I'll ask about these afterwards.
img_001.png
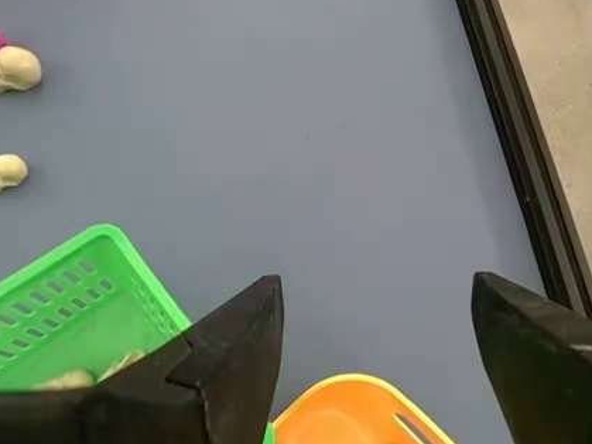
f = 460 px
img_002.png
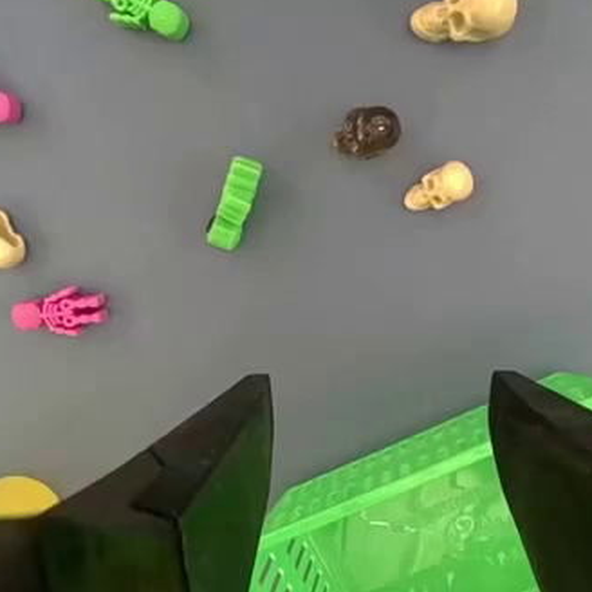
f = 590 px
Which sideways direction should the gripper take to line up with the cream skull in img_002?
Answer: right
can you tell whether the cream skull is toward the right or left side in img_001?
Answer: left
